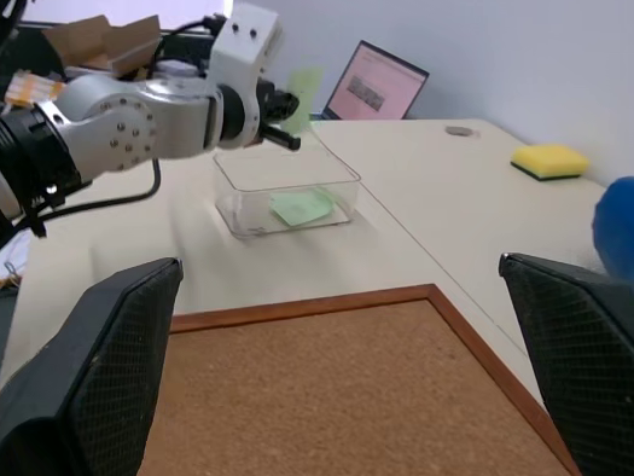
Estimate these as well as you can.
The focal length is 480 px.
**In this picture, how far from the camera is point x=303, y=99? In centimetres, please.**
Approx. 47.1 cm

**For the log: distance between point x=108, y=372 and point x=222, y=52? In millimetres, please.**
Approx. 353 mm

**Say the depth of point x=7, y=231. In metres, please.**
Approx. 0.280 m

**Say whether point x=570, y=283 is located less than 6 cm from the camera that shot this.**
No

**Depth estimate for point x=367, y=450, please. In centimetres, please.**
Approx. 32.7 cm

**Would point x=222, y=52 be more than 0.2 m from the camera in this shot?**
Yes

